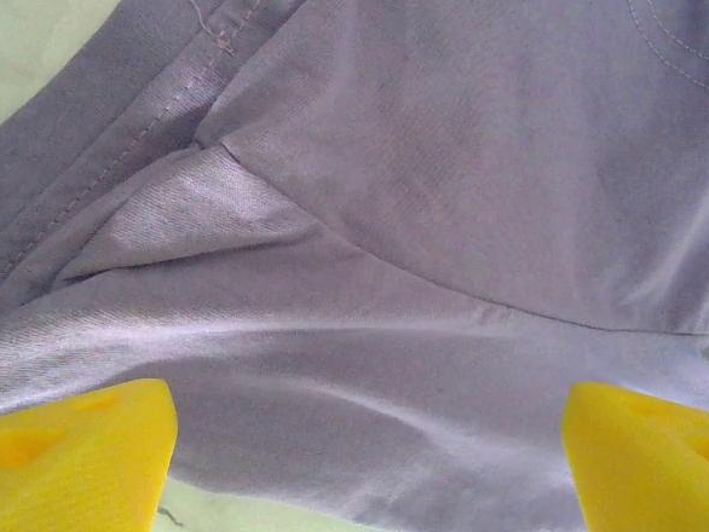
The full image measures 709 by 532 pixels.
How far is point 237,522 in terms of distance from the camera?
13.9 centimetres

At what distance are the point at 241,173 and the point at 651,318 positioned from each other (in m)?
0.160

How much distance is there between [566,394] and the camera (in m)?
0.173

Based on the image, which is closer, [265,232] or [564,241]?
[265,232]

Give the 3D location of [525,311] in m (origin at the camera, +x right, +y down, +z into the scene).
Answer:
(0.057, 0.015, 0.156)

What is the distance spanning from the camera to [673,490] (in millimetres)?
63

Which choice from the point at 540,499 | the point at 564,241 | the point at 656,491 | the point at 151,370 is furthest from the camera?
the point at 540,499

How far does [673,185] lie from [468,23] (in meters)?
0.101

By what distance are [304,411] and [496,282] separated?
2.81 inches

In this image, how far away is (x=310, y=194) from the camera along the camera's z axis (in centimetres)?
12.3

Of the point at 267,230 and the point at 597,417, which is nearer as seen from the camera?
the point at 597,417

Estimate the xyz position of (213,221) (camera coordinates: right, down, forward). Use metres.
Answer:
(-0.034, -0.011, 0.116)

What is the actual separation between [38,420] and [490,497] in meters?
0.152

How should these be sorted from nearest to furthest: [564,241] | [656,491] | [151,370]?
1. [656,491]
2. [151,370]
3. [564,241]

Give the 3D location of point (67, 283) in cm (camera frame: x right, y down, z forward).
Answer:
(-6.6, 0.4, 10.9)

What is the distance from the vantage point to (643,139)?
0.157 metres

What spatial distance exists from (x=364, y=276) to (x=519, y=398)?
76 mm

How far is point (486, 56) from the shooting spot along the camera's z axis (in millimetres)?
130

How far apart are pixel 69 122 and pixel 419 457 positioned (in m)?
0.137

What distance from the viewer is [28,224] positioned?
103 millimetres

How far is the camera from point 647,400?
81mm

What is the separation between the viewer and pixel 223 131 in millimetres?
112
